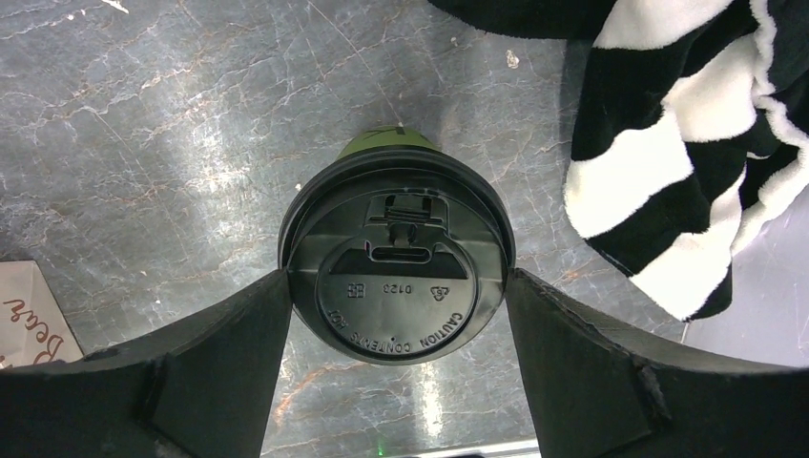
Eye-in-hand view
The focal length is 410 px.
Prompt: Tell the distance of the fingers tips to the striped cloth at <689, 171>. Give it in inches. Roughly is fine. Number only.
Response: 8

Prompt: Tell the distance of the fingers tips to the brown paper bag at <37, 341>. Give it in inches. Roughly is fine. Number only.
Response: 10

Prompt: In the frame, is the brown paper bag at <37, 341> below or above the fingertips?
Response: below

